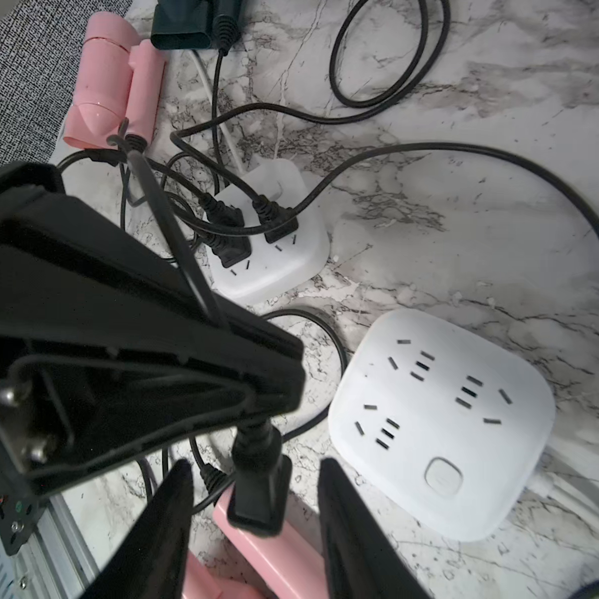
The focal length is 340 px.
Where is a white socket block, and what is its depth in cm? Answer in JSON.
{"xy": [443, 408], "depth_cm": 18.6}
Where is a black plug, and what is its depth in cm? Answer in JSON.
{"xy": [270, 213], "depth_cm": 23.4}
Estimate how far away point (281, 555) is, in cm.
20.6
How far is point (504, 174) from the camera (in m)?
0.225
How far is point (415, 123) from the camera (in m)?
0.261
